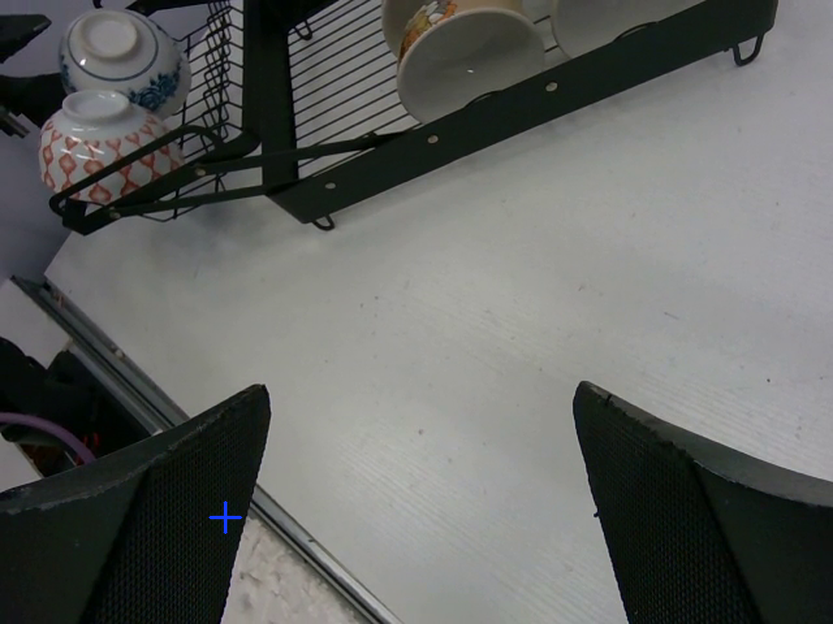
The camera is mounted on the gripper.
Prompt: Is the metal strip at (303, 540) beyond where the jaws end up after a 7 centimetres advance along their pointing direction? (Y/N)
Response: N

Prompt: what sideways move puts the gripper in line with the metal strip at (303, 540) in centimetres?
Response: left by 9.5 centimetres

